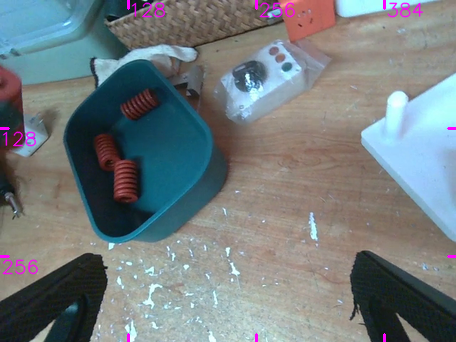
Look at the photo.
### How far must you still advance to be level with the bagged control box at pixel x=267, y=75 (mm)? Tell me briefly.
Roughly 255 mm.

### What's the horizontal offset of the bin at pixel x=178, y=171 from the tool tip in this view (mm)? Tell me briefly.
66 mm left.

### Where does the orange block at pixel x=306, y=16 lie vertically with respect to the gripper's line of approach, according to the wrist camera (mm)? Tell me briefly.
Go 89 mm up.

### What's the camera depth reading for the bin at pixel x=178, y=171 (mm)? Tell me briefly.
That's 356 mm.

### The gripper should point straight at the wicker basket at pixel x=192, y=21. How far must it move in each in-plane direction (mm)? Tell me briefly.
That's 55 mm left and 84 mm up.

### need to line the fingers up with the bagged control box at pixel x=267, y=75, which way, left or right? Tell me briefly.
Right, as far as I can tell.

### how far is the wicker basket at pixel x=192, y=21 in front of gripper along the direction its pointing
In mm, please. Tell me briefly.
The wicker basket at pixel x=192, y=21 is 374 mm ahead.

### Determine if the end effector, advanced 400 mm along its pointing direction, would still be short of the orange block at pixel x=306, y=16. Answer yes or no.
no

